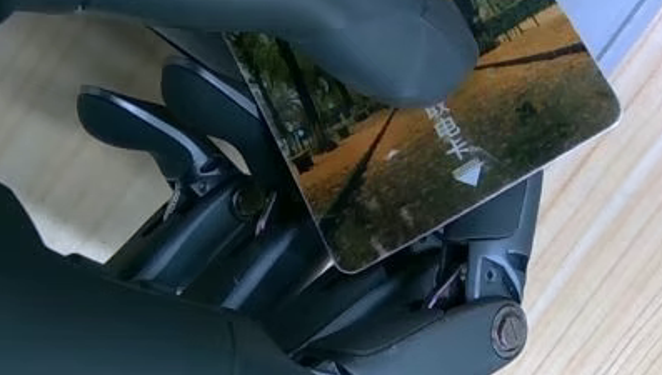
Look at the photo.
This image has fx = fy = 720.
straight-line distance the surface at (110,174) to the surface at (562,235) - 12cm
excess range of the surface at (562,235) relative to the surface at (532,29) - 8cm
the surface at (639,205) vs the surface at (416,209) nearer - The surface at (416,209)
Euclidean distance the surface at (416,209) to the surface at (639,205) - 11cm
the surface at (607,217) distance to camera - 20cm
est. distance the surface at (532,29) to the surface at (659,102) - 10cm
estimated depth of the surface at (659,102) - 19cm
